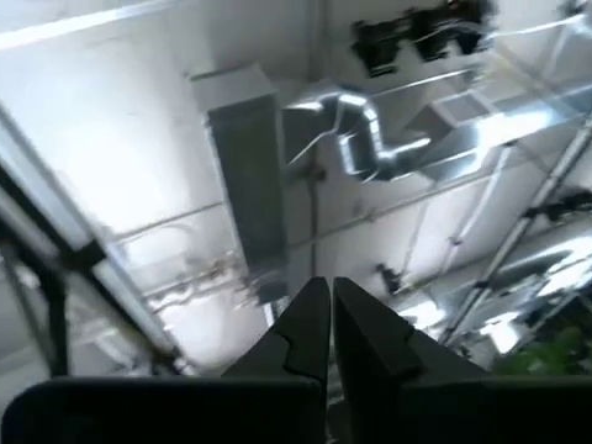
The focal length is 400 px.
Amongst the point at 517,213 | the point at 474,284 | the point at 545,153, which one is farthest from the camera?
the point at 474,284

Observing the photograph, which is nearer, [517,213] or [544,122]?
[544,122]

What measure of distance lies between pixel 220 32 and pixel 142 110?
0.40 metres

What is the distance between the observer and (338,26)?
1555 millimetres

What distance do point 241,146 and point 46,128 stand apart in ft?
2.35

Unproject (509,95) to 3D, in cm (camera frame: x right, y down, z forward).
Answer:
(117.7, -69.5, 217.7)

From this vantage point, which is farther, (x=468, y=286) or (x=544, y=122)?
(x=468, y=286)

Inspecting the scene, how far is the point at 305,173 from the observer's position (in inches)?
88.37

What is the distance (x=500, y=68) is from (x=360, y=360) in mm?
2335

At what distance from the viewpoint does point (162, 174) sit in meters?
1.73

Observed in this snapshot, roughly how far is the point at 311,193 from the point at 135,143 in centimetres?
110.5

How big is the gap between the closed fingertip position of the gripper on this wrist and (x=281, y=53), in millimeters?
1550

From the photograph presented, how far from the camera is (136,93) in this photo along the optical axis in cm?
142.5

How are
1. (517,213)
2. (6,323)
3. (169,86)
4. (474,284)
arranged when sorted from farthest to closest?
1. (474,284)
2. (517,213)
3. (6,323)
4. (169,86)

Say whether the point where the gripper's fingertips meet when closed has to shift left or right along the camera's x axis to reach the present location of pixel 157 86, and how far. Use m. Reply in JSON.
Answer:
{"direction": "left", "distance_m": 0.509}

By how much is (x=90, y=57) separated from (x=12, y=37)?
0.676 feet

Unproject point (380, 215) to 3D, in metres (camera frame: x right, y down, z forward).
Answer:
(0.582, -0.047, 2.749)

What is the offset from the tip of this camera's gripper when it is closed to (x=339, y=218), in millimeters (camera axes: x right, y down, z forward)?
(282, -40, 2561)

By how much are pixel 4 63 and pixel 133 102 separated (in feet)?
1.27

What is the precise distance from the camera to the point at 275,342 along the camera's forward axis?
0.07 metres

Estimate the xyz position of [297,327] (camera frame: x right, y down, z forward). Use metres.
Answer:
(0.000, 0.020, 0.075)

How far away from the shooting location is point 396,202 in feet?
8.86

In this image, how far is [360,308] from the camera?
84 millimetres

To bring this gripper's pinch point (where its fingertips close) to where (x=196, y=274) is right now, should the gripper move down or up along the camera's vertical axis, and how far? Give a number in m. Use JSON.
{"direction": "down", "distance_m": 0.285}

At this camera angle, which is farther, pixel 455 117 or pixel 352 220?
pixel 352 220

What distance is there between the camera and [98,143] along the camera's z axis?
1516 millimetres

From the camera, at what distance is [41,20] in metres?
1.16
